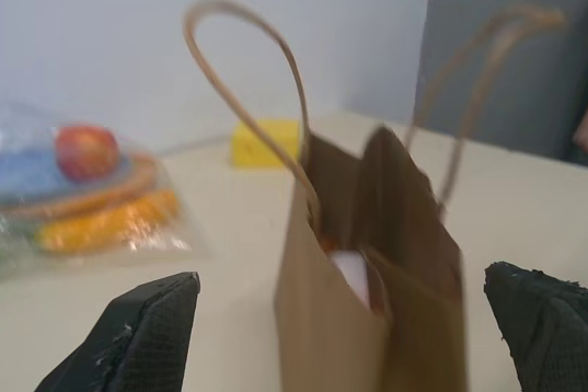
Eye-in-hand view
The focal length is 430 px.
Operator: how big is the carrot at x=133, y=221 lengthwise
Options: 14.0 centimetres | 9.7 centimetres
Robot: 14.0 centimetres
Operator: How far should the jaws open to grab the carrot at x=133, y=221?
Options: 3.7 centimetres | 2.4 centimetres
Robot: 3.7 centimetres
